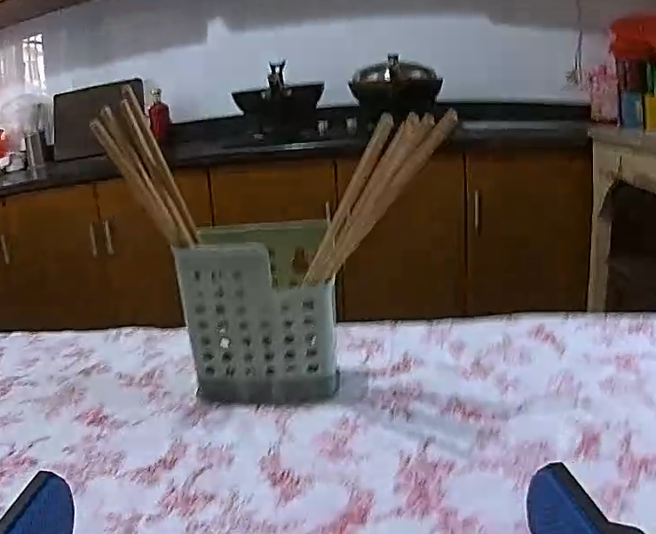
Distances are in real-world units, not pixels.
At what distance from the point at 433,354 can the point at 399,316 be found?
117.2 cm

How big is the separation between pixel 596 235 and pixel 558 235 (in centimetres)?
13.0

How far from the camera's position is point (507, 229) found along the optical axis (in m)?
1.602

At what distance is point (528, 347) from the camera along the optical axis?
1.776 ft

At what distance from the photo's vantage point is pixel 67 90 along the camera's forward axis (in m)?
2.097

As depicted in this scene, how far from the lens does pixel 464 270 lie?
164.9 cm

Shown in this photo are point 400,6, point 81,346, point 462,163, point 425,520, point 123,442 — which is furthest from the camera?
point 400,6

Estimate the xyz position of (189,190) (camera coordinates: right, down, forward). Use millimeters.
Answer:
(-417, -236, 1621)

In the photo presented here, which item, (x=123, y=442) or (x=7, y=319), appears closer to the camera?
(x=123, y=442)

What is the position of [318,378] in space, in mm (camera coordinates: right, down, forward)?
(-8, 94, 462)

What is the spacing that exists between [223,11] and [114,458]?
1994 mm

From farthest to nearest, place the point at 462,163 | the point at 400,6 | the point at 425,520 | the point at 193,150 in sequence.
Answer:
the point at 400,6 → the point at 193,150 → the point at 462,163 → the point at 425,520

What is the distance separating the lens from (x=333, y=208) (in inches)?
63.44

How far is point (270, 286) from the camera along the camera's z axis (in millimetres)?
432

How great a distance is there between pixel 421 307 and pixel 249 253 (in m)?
1.324

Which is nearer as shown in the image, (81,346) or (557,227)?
(81,346)

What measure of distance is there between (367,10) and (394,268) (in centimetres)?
104.4

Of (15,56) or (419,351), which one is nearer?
(419,351)

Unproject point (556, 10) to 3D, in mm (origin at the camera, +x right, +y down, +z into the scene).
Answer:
(918, -1045, 1901)

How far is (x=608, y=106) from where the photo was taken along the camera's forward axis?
1893 mm

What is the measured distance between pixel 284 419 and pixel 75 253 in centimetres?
149.3

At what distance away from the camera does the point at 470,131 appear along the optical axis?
5.495ft

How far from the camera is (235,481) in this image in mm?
363
